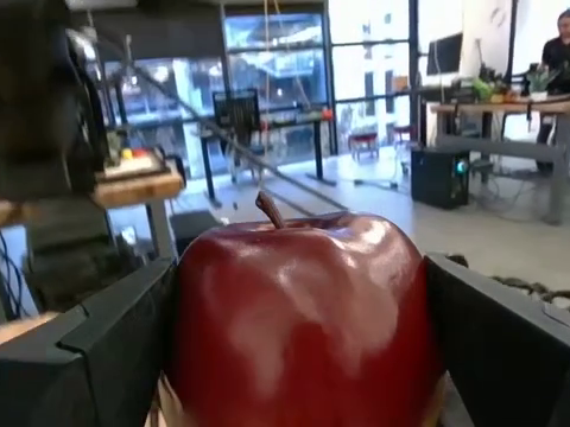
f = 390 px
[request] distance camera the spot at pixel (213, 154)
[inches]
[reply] ~167.0 in
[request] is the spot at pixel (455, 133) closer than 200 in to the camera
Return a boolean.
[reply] True
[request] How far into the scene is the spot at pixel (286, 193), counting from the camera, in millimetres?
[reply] ~3955 mm
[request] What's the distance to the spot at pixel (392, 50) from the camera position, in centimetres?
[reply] ~472.4 cm
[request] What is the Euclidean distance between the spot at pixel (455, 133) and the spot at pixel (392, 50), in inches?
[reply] ~73.2 in
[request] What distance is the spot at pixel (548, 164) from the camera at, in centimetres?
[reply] ~290.5 cm
